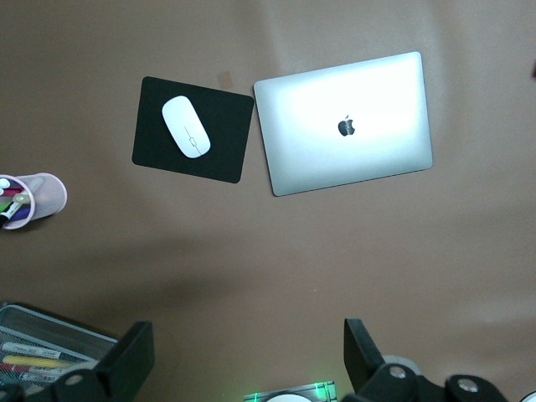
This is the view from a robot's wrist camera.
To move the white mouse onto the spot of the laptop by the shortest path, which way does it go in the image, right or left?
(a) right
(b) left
a
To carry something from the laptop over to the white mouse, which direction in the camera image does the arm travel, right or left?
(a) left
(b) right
a
